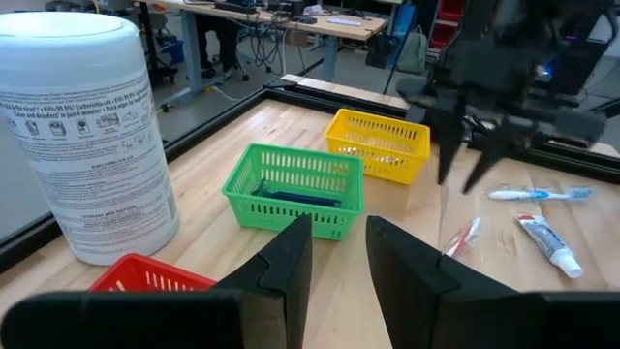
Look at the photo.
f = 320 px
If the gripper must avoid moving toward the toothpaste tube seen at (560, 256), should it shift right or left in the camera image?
left
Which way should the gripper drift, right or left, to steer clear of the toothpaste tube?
left
